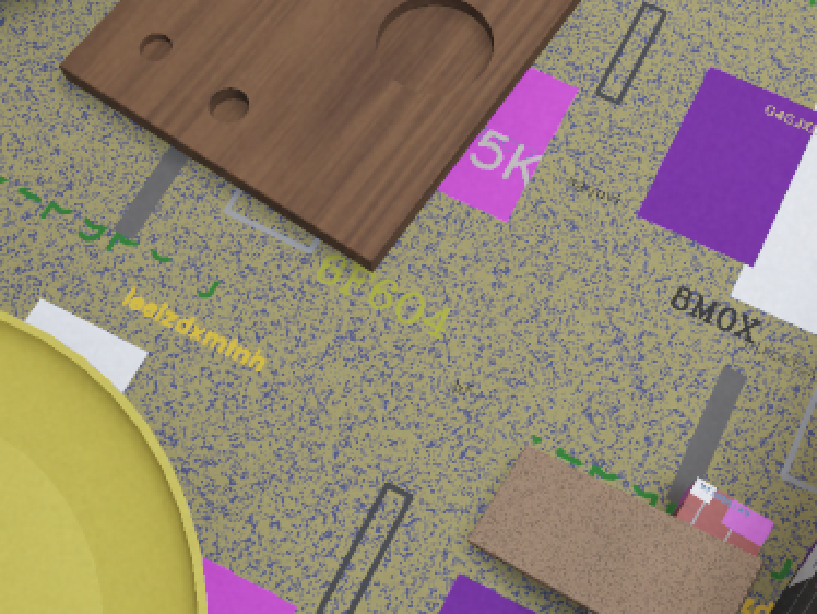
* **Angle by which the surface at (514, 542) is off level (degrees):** 21
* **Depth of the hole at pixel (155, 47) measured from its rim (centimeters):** 0.5
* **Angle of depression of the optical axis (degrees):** 68
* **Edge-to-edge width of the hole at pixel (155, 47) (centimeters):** 1.4
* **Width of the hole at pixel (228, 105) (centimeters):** 1.7
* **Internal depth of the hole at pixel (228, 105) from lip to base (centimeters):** 0.8
